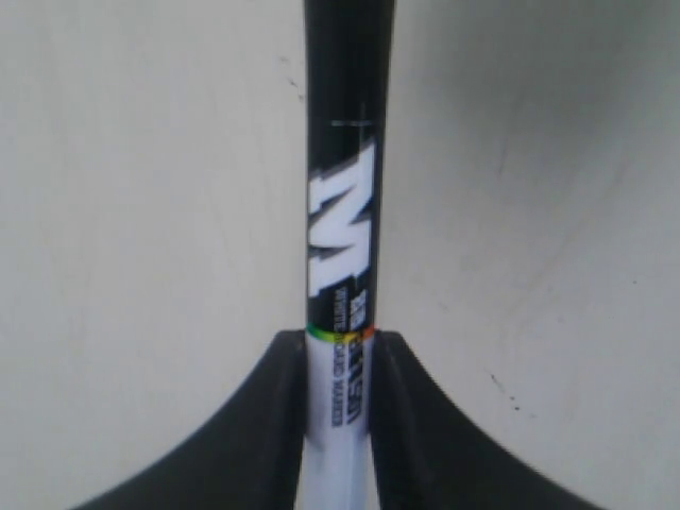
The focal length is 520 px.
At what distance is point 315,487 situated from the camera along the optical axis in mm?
106

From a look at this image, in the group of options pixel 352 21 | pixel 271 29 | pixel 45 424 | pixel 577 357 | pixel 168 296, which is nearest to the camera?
pixel 352 21

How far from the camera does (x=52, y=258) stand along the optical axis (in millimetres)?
188

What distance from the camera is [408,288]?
165mm

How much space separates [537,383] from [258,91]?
0.127 meters

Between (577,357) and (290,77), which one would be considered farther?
(577,357)

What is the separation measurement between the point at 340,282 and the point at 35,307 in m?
0.162

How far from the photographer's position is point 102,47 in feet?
0.483

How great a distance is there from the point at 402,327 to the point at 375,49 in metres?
0.113

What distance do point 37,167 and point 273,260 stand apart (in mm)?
82

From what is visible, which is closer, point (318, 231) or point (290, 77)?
point (318, 231)

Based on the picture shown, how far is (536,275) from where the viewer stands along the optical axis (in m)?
0.154

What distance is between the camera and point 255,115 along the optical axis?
147 millimetres

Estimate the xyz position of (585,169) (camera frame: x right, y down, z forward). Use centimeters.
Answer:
(6.4, -1.6, 13.7)

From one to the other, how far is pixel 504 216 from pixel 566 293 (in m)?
0.032

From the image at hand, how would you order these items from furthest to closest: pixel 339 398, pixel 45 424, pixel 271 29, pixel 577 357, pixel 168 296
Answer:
pixel 45 424
pixel 168 296
pixel 577 357
pixel 271 29
pixel 339 398

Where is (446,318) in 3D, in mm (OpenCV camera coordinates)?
(35, 28, 167)

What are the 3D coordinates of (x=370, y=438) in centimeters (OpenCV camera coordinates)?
(0.7, 4.2, 10.7)

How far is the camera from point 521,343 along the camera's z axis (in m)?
0.166

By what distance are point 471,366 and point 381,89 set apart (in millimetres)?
121

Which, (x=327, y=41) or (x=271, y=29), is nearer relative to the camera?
(x=327, y=41)

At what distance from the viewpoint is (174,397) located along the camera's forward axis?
21.1cm

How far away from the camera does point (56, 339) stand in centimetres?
20.8
